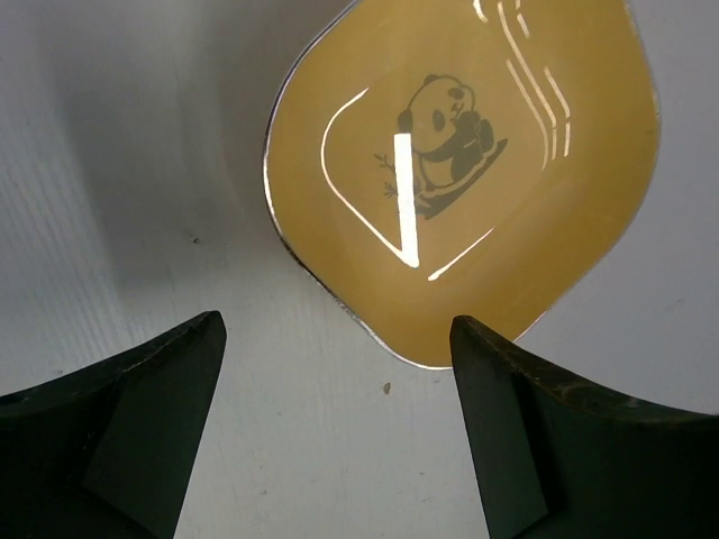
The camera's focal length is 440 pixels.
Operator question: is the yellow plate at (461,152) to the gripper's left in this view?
nope
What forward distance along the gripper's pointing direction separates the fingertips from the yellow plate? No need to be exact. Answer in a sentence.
In the gripper's forward direction, the gap from the tips to the yellow plate measures 3 inches.
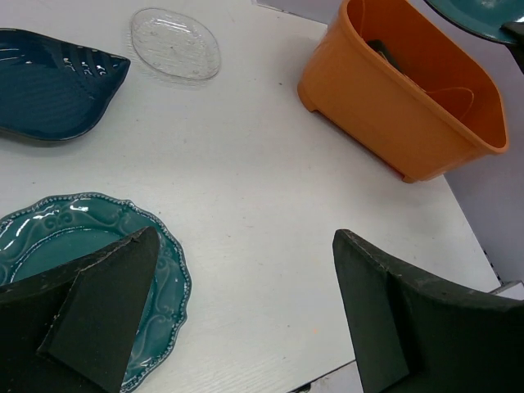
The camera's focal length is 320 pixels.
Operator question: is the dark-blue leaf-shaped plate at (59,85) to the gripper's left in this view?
yep
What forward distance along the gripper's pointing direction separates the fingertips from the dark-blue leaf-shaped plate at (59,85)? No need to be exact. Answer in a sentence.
In the gripper's forward direction, the gap from the tips to the dark-blue leaf-shaped plate at (59,85) measures 10 inches.
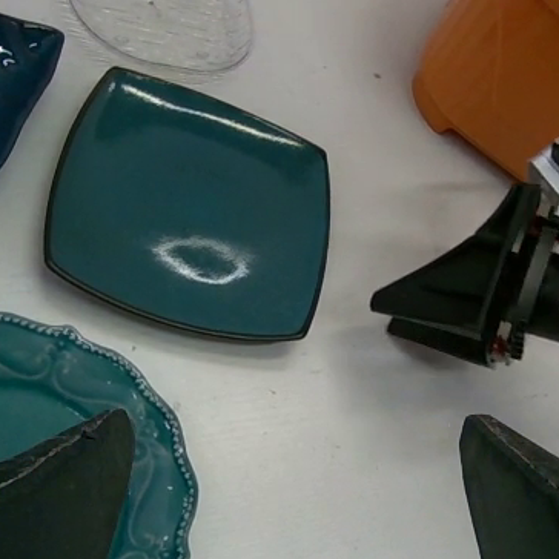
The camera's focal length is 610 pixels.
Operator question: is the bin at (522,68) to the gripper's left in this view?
nope
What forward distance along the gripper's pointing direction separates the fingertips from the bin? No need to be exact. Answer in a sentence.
In the gripper's forward direction, the gap from the tips to the bin measures 16 inches.
